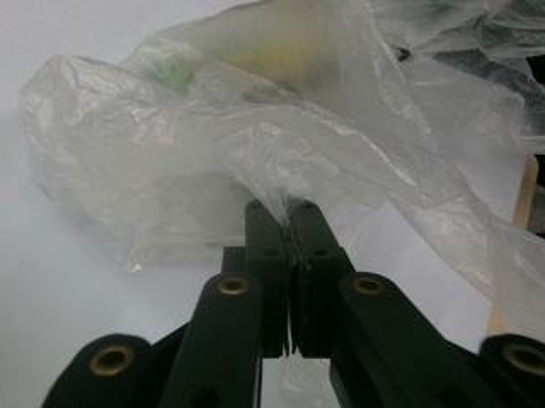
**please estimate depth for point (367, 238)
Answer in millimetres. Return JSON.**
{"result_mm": 272}

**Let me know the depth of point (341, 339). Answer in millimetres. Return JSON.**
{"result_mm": 74}

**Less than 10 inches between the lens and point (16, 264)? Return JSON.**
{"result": true}

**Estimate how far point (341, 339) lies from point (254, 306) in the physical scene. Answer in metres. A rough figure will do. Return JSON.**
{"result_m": 0.02}

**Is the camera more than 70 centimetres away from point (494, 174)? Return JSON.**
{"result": false}

